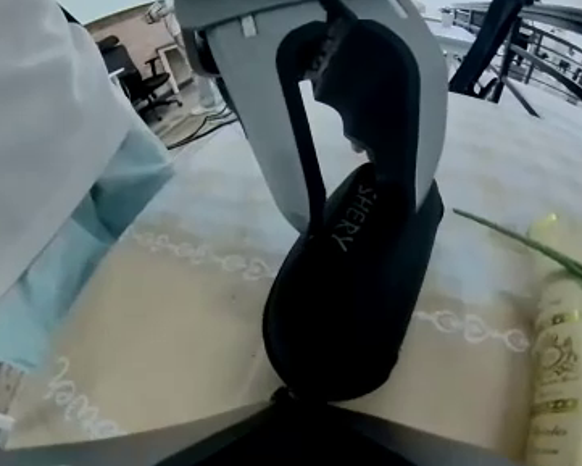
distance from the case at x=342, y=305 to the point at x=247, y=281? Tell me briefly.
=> About 8.6 centimeters apart.
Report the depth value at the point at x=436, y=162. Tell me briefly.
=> 10.3 centimeters, roughly.
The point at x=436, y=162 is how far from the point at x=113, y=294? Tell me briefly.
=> About 24.1 centimeters.
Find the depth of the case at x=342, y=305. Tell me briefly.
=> 9.5 centimeters.
